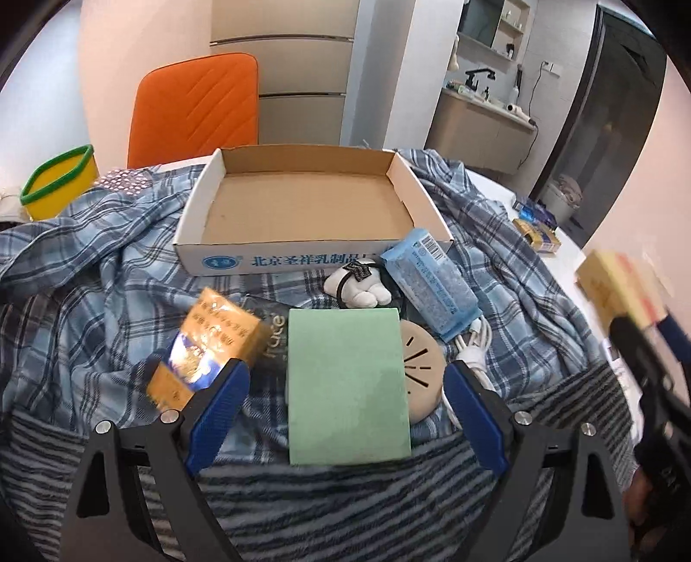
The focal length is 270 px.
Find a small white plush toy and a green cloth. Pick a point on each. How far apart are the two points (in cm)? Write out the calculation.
Small white plush toy: pixel (360, 287), depth ≈ 19.8 cm
Green cloth: pixel (347, 384), depth ≈ 14.2 cm
Gap in the image plane ≈ 5.6 cm
Depth gap = 19.8 - 14.2 = 5.6 cm
Straight-line distance = √(gap in the image plane² + depth gap²) = √(5.6² + 5.6²) = 7.9 cm
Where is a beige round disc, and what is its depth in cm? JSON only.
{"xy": [426, 368], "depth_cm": 16.9}
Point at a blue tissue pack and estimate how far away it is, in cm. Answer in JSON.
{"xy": [432, 281], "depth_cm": 18.8}
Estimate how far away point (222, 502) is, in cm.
8.4
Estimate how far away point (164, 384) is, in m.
0.126
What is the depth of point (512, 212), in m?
0.383
